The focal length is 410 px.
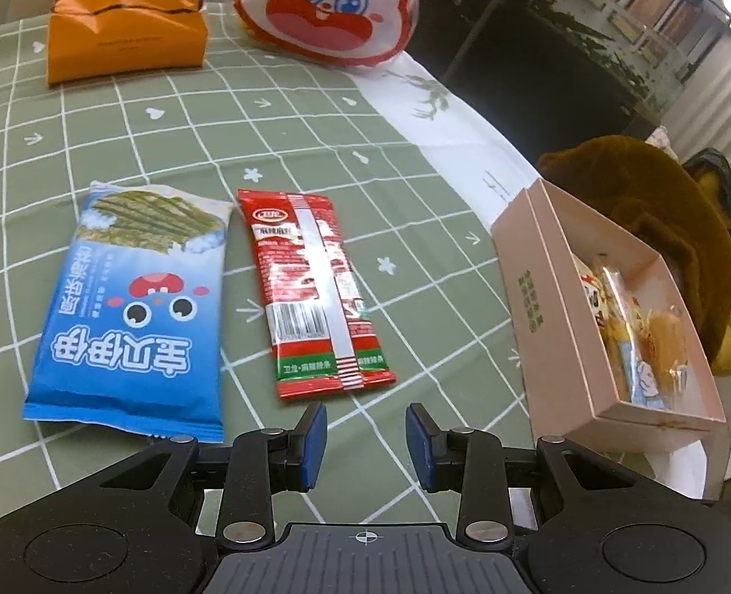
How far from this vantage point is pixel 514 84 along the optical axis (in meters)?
1.88

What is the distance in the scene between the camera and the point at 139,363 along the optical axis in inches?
6.16

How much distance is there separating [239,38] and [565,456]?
0.51 metres

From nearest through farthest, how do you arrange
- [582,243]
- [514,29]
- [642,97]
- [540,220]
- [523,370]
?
[523,370] < [540,220] < [582,243] < [642,97] < [514,29]

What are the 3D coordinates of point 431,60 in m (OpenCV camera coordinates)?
(0.387, -1.398, 2.118)

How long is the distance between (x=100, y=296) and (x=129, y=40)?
254 millimetres

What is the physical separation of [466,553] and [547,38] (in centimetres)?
227.1

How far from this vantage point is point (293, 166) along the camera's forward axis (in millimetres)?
292

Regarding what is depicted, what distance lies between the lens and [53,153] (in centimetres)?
21.2

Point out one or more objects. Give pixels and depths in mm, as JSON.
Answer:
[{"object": "pink box", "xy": [545, 302], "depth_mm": 258}, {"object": "bench", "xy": [309, 132], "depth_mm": 330}, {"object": "blue packet", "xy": [138, 313], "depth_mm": 168}]

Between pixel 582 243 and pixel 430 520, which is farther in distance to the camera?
pixel 582 243

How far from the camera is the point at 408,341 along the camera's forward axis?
240 millimetres

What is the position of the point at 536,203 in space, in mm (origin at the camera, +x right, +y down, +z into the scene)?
(134, -75, 300)

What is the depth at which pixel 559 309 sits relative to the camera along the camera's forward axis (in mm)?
243

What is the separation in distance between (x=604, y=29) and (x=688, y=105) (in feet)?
9.37

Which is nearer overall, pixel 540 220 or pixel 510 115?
pixel 540 220

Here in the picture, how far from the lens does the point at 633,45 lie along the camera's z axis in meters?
1.44

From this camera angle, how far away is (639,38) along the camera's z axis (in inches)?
55.54
